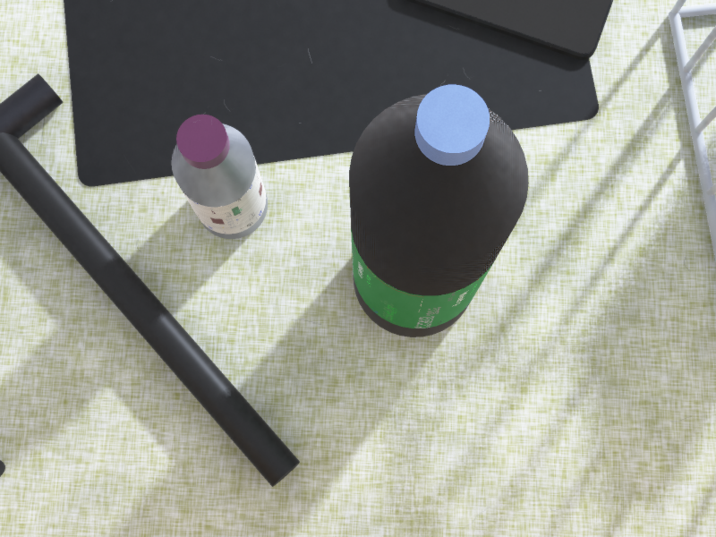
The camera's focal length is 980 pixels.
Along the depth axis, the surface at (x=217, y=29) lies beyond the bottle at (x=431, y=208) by 0.307 m.
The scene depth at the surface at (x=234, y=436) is 0.661 m.
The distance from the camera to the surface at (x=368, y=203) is 0.465 m.
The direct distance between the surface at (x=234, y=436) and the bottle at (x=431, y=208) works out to 0.286 m.
